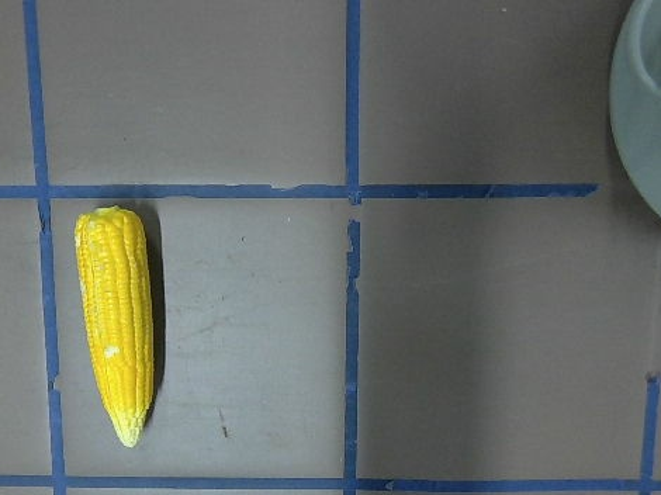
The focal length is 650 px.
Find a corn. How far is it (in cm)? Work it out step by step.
Position in the image: (110, 238)
Edges: (106, 209), (135, 443)
Size in pixels = √((135 - 106)² + (443 - 209)²) = 236 px
Actual size ≈ 18.4 cm
Distance = focal length · actual size / size in pixels = 650 · 18.4 / 236 = 50.7 cm
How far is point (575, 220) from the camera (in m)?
0.493
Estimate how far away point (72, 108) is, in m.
0.486
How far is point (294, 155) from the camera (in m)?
0.489
